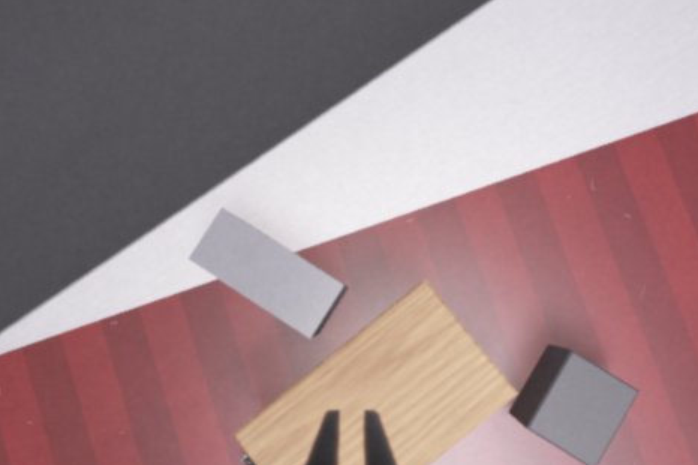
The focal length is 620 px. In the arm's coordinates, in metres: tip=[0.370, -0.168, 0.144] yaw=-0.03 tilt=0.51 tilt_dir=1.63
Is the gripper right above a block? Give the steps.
Block: pixel (391, 378)
Where the gripper would land: (367, 367)
Offset right in the image ≈ 0.010 m
Offset up in the image ≈ -0.005 m
Image right, in the arm's axes = (cos(yaw), sin(yaw)) = (cos(-0.03), sin(-0.03)) = (1.000, -0.030)
Image up, in the arm's axes = (-sin(yaw), cos(yaw)) = (0.030, 1.000)
Move = offset right * image right + offset up * image up = 0.010 * (1.000, -0.030) + (-0.005) * (0.030, 1.000) = (0.010, -0.005) m
Target = tip + move = (0.370, -0.168) + (0.010, -0.005) = (0.380, -0.173) m
Distance to move = sqrt(0.010^2 + (-0.005)^2) = 0.011 m
Lined up (within 0.02 m)? 0.011 < 0.02, so yes
